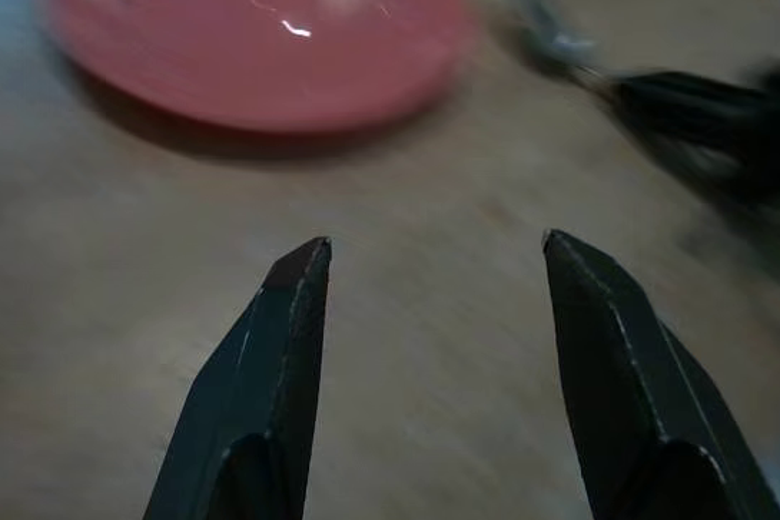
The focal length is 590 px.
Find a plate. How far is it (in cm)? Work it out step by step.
Position in the image: (261, 12)
Endpoints: (47, 12), (467, 12)
Apparent size = 467 - 47 = 420 px
Actual size ~ 20.5 cm
Depth = focal length * actual size / apparent size = 590 * 20.5 / 420 = 28.8 cm
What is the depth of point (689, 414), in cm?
6.7
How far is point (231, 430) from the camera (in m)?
0.064
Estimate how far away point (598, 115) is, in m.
0.298
